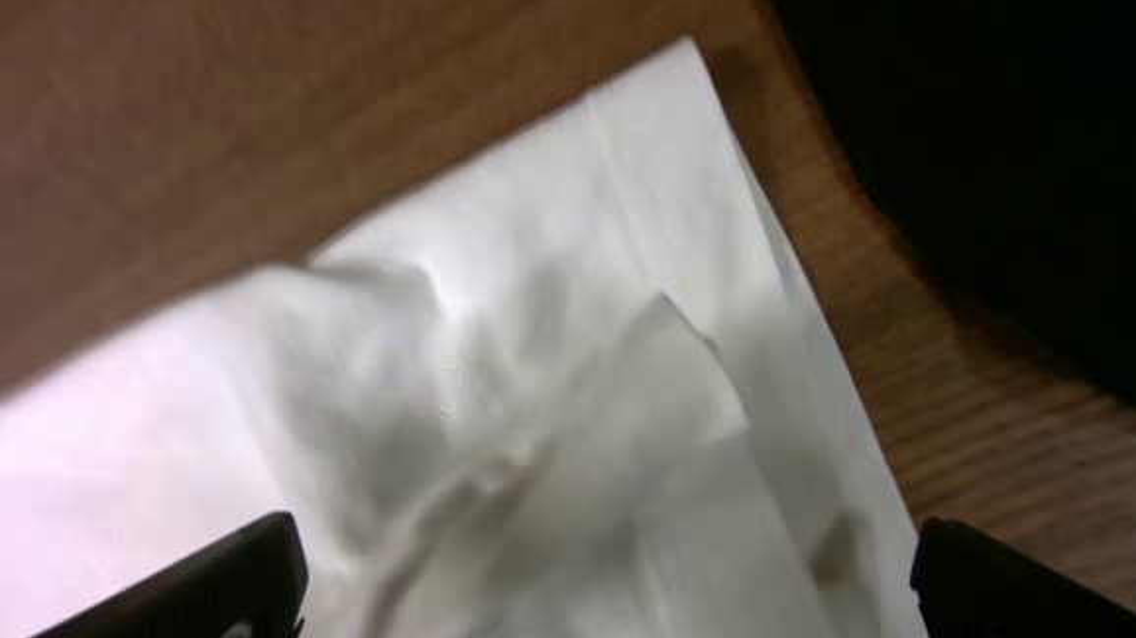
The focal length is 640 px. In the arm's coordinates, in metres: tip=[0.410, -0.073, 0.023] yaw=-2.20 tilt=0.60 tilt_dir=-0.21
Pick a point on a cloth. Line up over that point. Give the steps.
Cloth: pixel (303, 393)
Spot straight below the gripper: (668, 506)
Gap right in the image ≈ -0.089 m
Gap up in the image ≈ 0.020 m
Image right, in the arm's axes = (cos(yaw), sin(yaw)) = (cos(-2.20), sin(-2.20)) = (-0.589, -0.808)
Image up, in the arm's axes = (-sin(yaw), cos(yaw)) = (0.808, -0.589)
Move = gap right × image right + gap up × image up = -0.089 × (-0.589, -0.808) + 0.020 × (0.808, -0.589) = (0.069, 0.060) m
Target = tip + move = (0.410, -0.073) + (0.069, 0.060) = (0.479, -0.013) m
Length of the move = √(0.069² + 0.060²) = 0.091 m
Lined up before the move (within 0.02 m)? 0.091 ≥ 0.02, so no
